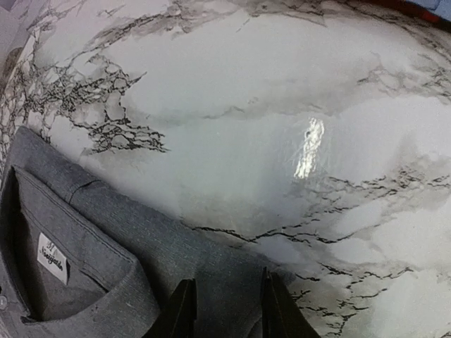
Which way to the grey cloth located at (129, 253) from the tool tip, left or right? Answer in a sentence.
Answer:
The grey cloth is positioned to the gripper's left.
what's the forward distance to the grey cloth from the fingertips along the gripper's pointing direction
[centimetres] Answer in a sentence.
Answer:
Along where the gripper points, the separation between its tips and the grey cloth is 1.1cm.
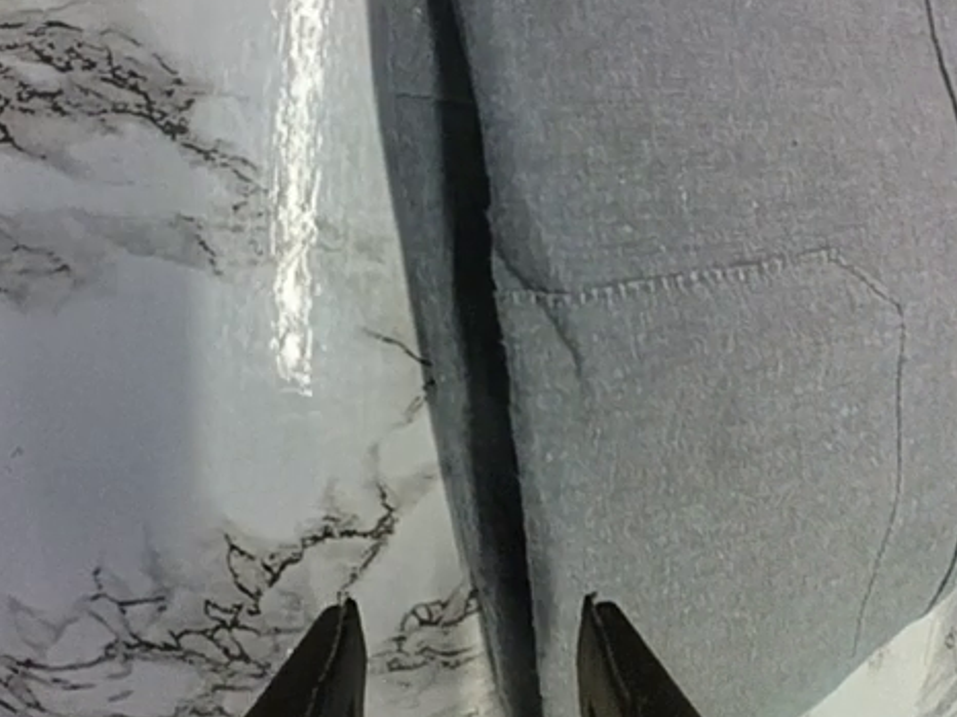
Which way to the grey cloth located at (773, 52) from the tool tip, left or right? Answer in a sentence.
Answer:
The grey cloth located at (773, 52) is positioned to the gripper's right.
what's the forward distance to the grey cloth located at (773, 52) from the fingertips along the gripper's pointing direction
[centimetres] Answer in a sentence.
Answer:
Along where the gripper points, the separation between its tips and the grey cloth located at (773, 52) is 8.8cm.
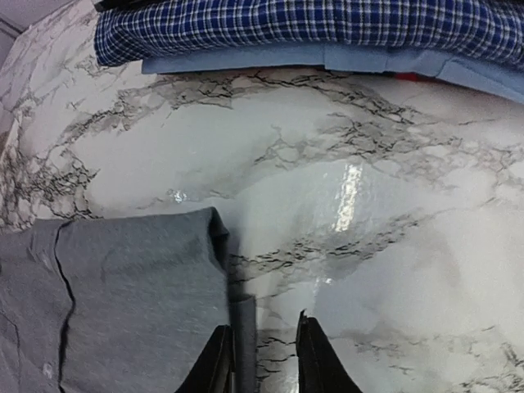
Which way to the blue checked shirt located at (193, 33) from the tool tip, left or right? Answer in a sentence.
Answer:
The blue checked shirt is positioned to the gripper's left.
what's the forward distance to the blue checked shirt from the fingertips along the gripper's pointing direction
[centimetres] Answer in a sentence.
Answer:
Along where the gripper points, the separation between its tips and the blue checked shirt is 7.0cm.
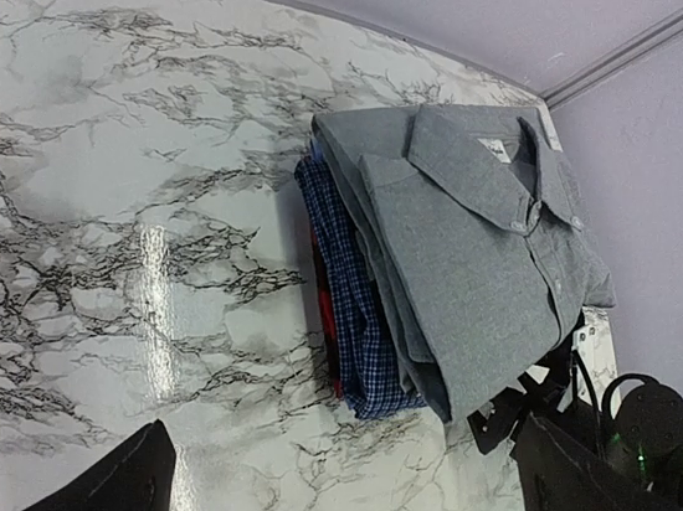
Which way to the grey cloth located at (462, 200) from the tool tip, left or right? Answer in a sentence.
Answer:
The grey cloth located at (462, 200) is positioned to the gripper's right.
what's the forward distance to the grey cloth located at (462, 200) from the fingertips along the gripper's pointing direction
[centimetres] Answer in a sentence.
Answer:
Along where the gripper points, the separation between its tips and the grey cloth located at (462, 200) is 21.4cm.
